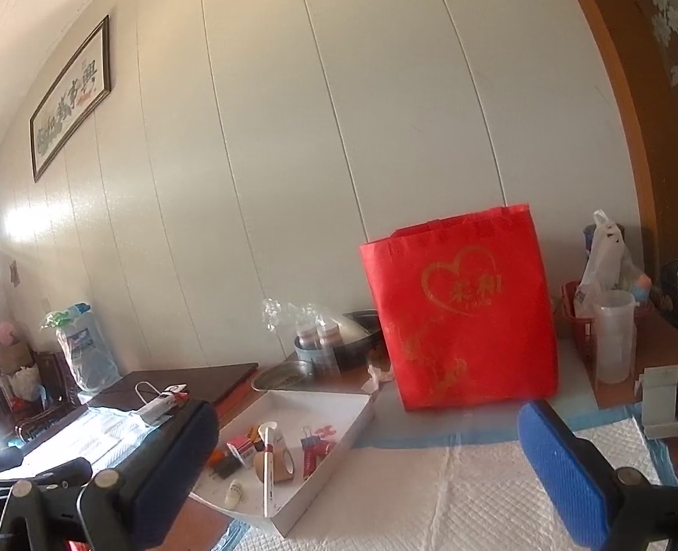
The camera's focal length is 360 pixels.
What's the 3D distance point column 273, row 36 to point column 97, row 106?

Looks like 102.8 cm.

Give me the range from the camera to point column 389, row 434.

Somewhere near 52.9 cm.

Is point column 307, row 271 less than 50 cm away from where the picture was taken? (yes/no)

no

